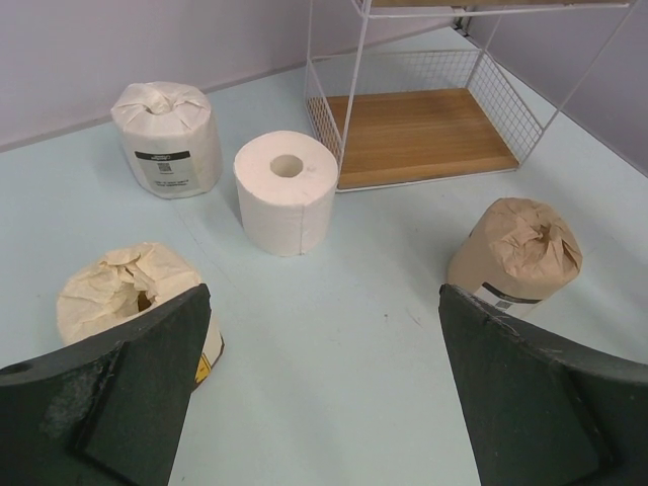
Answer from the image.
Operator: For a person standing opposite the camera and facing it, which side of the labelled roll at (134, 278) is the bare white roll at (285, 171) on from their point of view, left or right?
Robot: Left
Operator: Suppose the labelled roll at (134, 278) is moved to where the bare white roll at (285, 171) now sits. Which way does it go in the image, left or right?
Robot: Right
